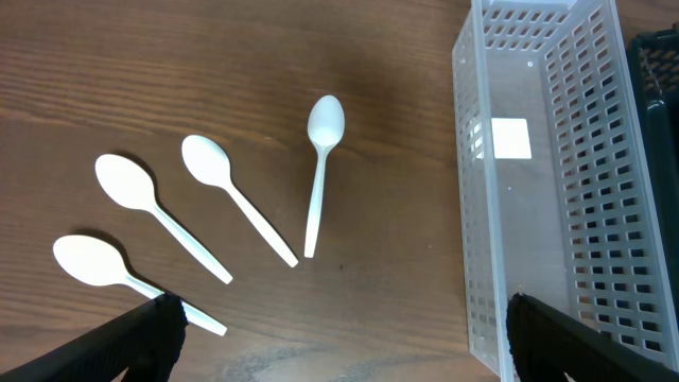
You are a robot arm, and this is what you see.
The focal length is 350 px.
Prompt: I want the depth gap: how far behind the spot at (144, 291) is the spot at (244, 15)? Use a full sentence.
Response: The depth of the spot at (244, 15) exceeds that of the spot at (144, 291) by 7.2 centimetres.

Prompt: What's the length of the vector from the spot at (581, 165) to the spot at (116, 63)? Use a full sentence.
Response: In the real scene, the spot at (581, 165) and the spot at (116, 63) are separated by 48.1 centimetres, point to point.

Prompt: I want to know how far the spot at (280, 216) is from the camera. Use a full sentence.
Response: Relative to the camera, the spot at (280, 216) sits at a depth of 33.4 centimetres.

